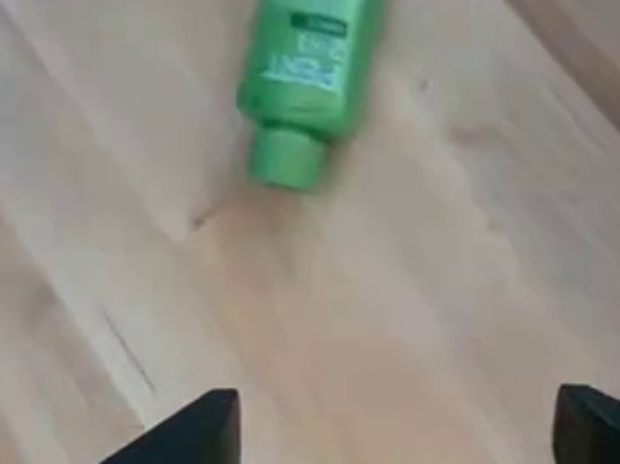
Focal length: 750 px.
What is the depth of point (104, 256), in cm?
26.1
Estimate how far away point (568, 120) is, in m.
0.219
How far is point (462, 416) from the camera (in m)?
0.228
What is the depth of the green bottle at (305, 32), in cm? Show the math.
Real size: about 3.4 cm
Edge pixels: (255, 22), (370, 45)
Size in pixels = sqrt((370 - 255)^2 + (45 - 22)^2) = 117 px
Depth = focal length * real size / size in pixels = 750 * 3.4 / 117 = 21.8 cm
